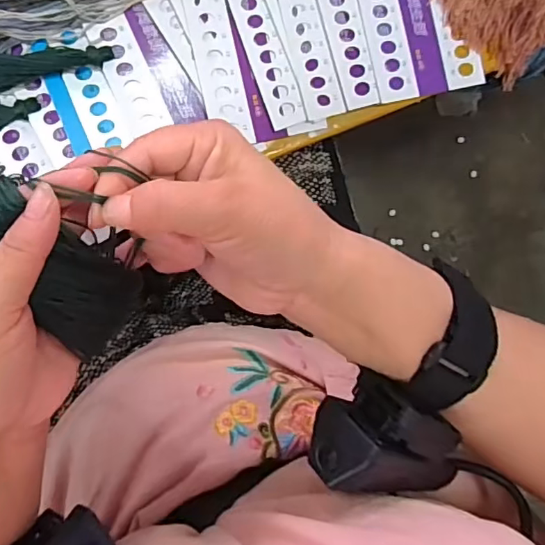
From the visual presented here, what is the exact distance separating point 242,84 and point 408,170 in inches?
28.06

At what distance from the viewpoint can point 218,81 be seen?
34.2 centimetres

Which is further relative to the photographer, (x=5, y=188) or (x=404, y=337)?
(x=404, y=337)

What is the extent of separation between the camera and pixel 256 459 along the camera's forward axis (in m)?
0.324

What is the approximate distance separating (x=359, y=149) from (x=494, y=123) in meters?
0.249

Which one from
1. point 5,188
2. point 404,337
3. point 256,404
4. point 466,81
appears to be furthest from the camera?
point 466,81

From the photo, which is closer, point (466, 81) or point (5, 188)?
point (5, 188)

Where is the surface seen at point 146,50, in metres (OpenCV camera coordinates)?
(-0.087, -0.156, 0.327)

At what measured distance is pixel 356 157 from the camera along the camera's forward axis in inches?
39.17

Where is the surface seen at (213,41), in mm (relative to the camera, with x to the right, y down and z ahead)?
(-41, -164, 336)

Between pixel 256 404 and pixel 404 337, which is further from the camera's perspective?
pixel 256 404

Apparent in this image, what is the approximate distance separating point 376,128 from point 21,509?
883 mm

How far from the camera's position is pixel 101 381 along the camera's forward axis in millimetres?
388

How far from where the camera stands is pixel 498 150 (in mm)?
1028

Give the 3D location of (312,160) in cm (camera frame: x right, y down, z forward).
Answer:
(3.2, -9.9, 43.9)

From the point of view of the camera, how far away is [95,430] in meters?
0.353

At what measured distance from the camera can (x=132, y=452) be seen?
0.335m

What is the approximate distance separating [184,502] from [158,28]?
0.295 m

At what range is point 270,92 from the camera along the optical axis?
35.3 centimetres

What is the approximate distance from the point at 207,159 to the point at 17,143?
19.1 centimetres

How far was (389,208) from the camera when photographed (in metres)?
1.027

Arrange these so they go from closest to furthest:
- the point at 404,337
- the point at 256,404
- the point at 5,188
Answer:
the point at 5,188 → the point at 404,337 → the point at 256,404

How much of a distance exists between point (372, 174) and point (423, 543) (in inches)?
33.00
